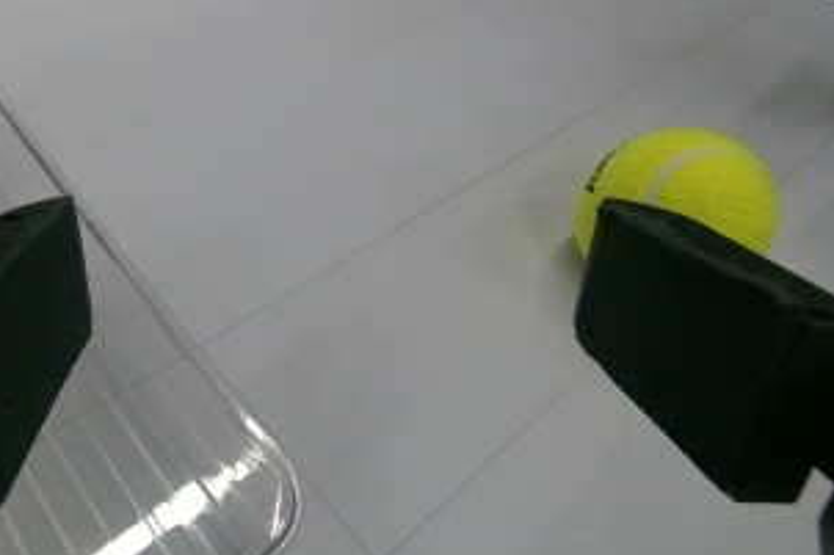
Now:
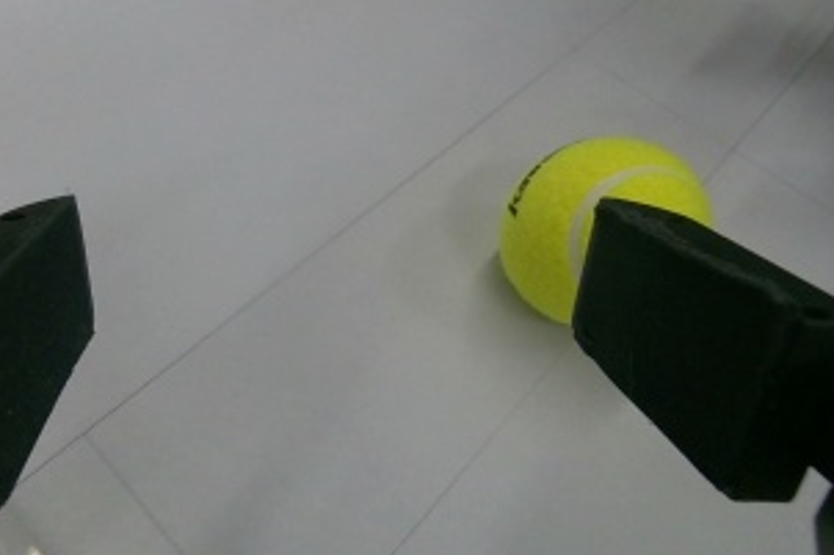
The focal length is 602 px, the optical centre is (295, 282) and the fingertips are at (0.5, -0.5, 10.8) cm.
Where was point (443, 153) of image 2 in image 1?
[518, 156]
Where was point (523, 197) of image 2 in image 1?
[600, 176]
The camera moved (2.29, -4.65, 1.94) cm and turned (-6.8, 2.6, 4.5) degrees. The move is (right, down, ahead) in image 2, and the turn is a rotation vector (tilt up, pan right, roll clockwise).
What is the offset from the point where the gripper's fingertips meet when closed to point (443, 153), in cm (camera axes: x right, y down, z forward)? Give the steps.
Same point in image 1: (518, 156)
Lens distortion: small
With the camera's turn undone = (518, 156) rotated by (6.8, -2.6, -4.5) degrees = (481, 65)
Disparity in y = 65 - 153 = -88 px
Pixels from centre = 65 - 282 = -217 px
Depth = (focal length * move down - pixels from centre * move ahead) / disparity = (602 * (-4.65) - (-217) * 1.94) / (-88) = (-2799.3 - (-420.98)) / (-88) = -2378.32 / (-88) = 27.0 cm
Right of the camera = (x - centre x) * depth / focal length = (443 - 295) * 27.0 / 602 = 6.6 cm
Down from the camera = (y - centre y) * depth / focal length = (153 - 282) * 27.0 / 602 = -5.8 cm
From the fingertips = (right, down, depth) - fingertips = (6.6, -5.8, 27.0) - (0.5, -0.5, 10.8) = (6.1, -5.3, 16.2) cm
Between the fingers? no
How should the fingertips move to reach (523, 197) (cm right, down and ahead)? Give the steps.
Same point in image 1: (600, 176)
Lens distortion: small
With the camera's turn undone = (600, 176) rotated by (6.8, -2.6, -4.5) degrees = (563, 81)
Disparity in y = 81 - 197 = -116 px
Pixels from centre = 81 - 282 = -201 px
Depth = (focal length * move down - pixels from centre * move ahead) / disparity = (602 * (-4.65) - (-201) * 1.94) / (-116) = (-2799.3 - (-389.94)) / (-116) = -2409.36 / (-116) = 20.8 cm
Right of the camera = (x - centre x) * depth / focal length = (523 - 295) * 20.8 / 602 = 7.9 cm
Down from the camera = (y - centre y) * depth / focal length = (197 - 282) * 20.8 / 602 = -2.9 cm
From the fingertips = (right, down, depth) - fingertips = (7.9, -2.9, 20.8) - (0.5, -0.5, 10.8) = (7.4, -2.4, 10.0) cm
Between the fingers? no
